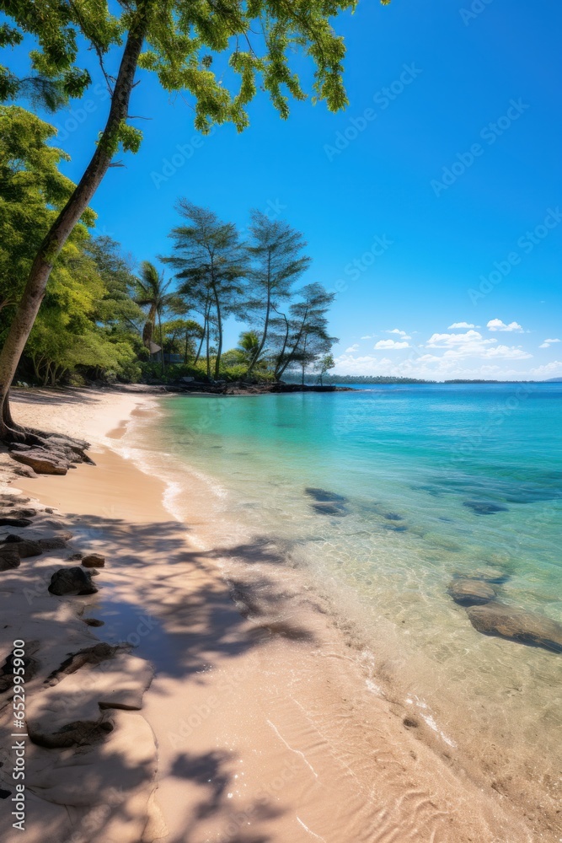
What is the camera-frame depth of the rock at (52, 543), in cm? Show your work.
Edges: (37, 542), (67, 538)
Real span across the view ≈ 29.2 cm
Span in pixels = √((67 - 37)² + (542 - 538)²) = 30 px
Focal length ≈ 380 px
Depth = focal length × real span / span in pixels = 380 × 29.2 / 30 = 369.9 cm
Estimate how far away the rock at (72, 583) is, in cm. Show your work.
Edges: (47, 588), (96, 587)
Real span across the view ≈ 38.9 cm
Span in pixels = √((96 - 47)² + (588 - 587)²) = 49 px
Depth = focal length × real span / span in pixels = 380 × 38.9 / 49 = 301.7 cm
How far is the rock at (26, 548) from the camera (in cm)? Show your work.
Edges: (16, 548), (42, 548)
Real span across the view ≈ 23.8 cm
Span in pixels = 42 - 16 = 26 px
Depth = focal length × real span / span in pixels = 380 × 23.8 / 26 = 347.8 cm
